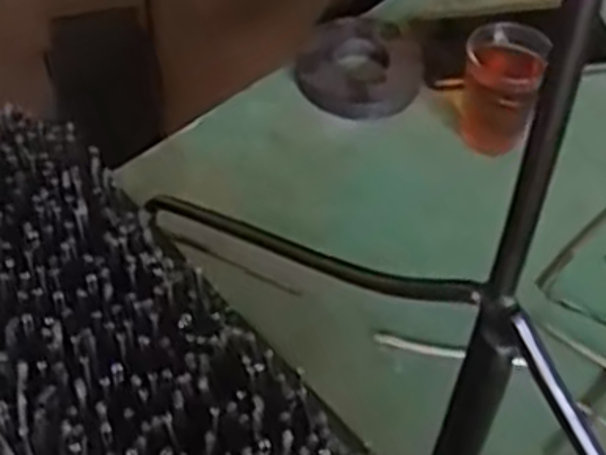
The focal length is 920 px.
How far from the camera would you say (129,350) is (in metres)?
0.414

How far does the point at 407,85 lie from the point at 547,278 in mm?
187

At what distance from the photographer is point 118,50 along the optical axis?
1.651 meters

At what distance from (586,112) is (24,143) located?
0.409 metres

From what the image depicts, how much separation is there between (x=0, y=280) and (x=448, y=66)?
0.395 metres

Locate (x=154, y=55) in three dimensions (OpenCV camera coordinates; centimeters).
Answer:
(-27.4, -31.8, 167.6)

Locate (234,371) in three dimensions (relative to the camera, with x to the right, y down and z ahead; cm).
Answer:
(-3.0, 6.1, 41.4)

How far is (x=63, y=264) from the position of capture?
0.441 meters

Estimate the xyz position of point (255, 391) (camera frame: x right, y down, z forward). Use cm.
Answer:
(-2.1, 6.9, 40.7)

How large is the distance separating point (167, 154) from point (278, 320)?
0.141 m

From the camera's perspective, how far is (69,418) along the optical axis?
390 millimetres

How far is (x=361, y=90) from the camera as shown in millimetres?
684

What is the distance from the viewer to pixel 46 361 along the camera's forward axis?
40.9cm

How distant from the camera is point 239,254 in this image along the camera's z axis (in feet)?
1.892

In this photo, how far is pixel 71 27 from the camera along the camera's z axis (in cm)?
157.8

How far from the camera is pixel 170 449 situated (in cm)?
38.5

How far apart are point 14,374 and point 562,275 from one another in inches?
13.69
